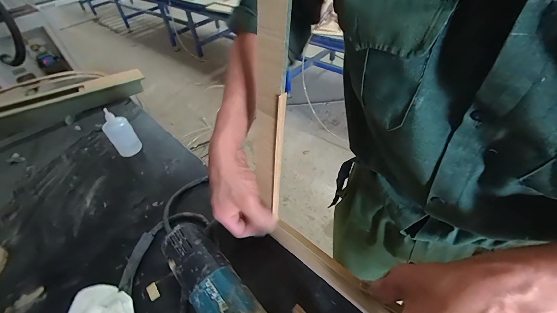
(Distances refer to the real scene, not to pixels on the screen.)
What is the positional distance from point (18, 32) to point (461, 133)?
2.756 metres

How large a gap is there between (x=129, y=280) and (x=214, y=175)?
8.00 inches

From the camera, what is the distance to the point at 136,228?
0.464 meters

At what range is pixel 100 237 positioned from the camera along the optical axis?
17.79 inches

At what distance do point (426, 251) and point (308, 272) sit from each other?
215 millimetres

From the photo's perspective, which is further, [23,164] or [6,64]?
[6,64]

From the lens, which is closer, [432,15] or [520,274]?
[432,15]

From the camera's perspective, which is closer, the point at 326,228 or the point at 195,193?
the point at 195,193

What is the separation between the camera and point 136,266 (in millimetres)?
396

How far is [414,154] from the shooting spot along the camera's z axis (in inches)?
10.50

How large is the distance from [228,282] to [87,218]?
0.337 meters

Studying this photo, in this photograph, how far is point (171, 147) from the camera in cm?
61.4

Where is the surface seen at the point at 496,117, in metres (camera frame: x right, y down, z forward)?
(0.170, -0.030, 0.204)

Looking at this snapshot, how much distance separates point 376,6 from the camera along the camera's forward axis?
20.4 centimetres

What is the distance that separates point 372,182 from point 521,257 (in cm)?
27.8

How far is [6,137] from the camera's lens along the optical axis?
67.3cm

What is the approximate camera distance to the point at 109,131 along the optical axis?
54.8 cm

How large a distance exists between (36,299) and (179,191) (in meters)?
0.248

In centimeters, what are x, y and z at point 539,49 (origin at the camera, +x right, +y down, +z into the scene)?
(15.8, -6.5, 15.9)

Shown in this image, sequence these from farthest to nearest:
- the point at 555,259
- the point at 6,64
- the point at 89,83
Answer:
the point at 6,64
the point at 89,83
the point at 555,259

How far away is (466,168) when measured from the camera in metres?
0.252

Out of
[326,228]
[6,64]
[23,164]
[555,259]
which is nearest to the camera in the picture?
[555,259]

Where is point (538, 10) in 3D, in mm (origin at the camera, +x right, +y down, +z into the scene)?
(147, -83, 148)
